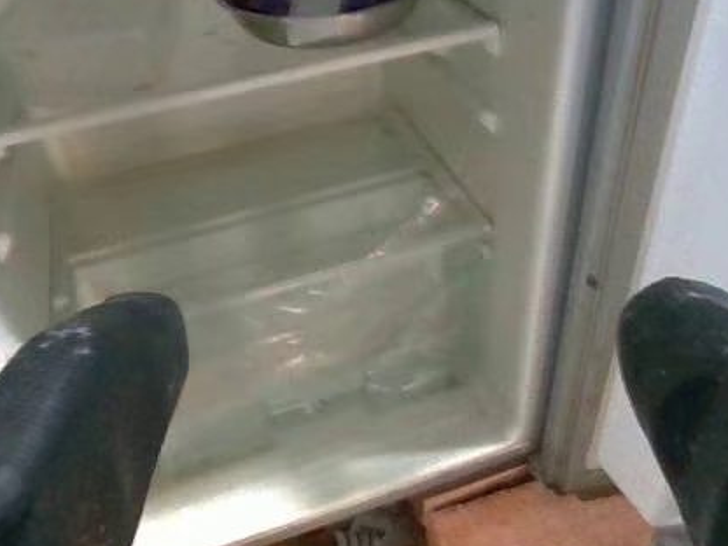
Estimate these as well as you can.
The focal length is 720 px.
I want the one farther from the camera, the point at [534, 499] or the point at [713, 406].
the point at [534, 499]

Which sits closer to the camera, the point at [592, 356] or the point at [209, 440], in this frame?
the point at [592, 356]

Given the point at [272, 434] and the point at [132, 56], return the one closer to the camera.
the point at [132, 56]

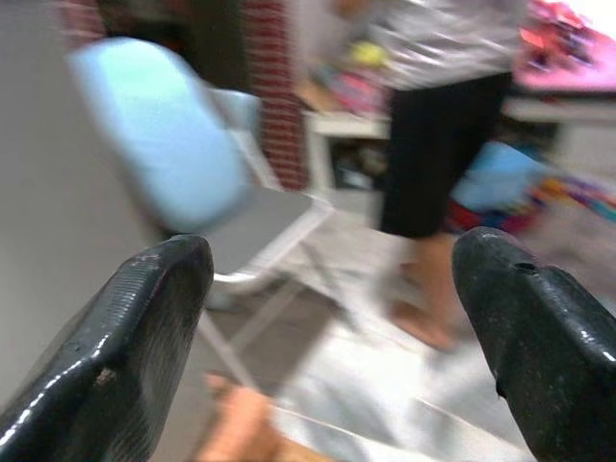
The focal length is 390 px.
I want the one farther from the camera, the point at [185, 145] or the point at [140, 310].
the point at [185, 145]

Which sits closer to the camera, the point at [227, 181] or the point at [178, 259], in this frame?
the point at [178, 259]

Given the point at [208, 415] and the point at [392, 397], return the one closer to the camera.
the point at [208, 415]

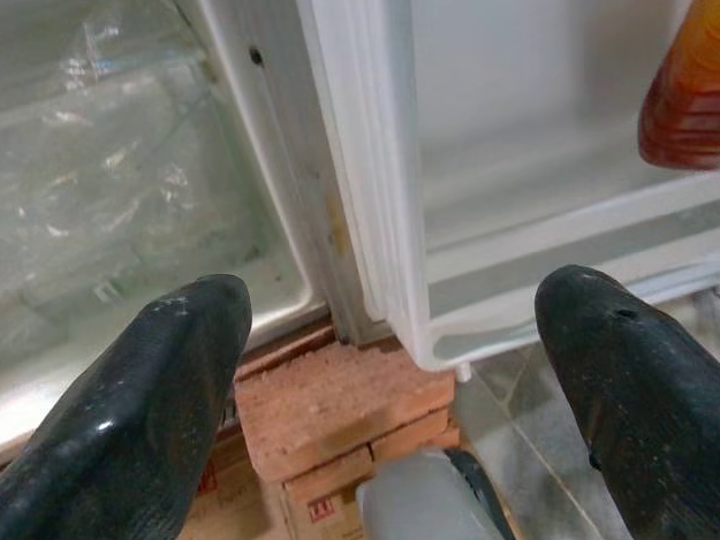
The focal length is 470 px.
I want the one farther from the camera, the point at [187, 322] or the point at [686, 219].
the point at [686, 219]

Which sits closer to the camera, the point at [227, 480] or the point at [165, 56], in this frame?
the point at [165, 56]

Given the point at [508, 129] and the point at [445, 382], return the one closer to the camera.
the point at [508, 129]

